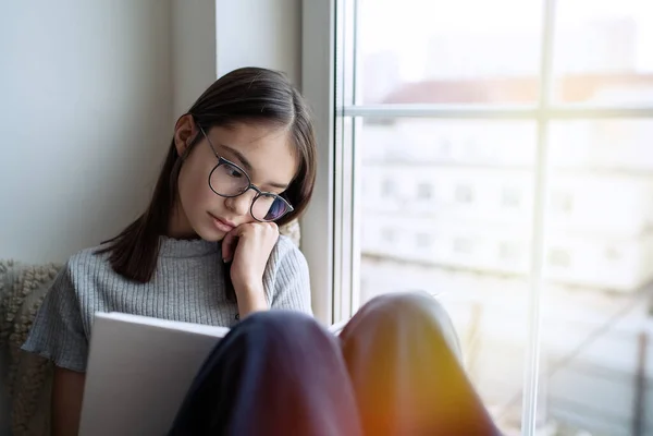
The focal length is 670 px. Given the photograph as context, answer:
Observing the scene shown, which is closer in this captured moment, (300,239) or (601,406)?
(601,406)

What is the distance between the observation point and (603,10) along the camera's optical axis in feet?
2.98

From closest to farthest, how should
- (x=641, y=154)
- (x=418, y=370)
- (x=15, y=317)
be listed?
(x=418, y=370) → (x=641, y=154) → (x=15, y=317)

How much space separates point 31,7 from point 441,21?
65cm

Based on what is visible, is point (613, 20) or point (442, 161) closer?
point (613, 20)

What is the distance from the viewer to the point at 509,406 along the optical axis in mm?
1040

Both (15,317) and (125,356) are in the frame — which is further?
(15,317)

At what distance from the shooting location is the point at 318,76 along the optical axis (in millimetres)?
1188

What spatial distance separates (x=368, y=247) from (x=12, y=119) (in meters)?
0.63

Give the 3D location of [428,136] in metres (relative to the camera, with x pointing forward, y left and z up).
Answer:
(1.08, -0.16, 0.13)

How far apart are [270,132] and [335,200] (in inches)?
11.1

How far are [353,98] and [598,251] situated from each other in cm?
49

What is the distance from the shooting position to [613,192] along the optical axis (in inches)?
36.4

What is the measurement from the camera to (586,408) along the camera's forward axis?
976 millimetres

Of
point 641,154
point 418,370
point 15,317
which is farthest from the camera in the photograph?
point 15,317

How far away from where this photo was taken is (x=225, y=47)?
1118 mm

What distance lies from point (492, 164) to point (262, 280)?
0.40 meters

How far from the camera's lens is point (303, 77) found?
3.98 ft

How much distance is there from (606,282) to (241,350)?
56cm

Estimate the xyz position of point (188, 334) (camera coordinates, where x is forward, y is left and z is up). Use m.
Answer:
(0.72, 0.15, -0.12)

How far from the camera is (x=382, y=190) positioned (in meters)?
1.17

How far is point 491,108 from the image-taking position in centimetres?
100

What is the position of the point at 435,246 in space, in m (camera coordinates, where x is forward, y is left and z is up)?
(1.12, -0.18, -0.05)
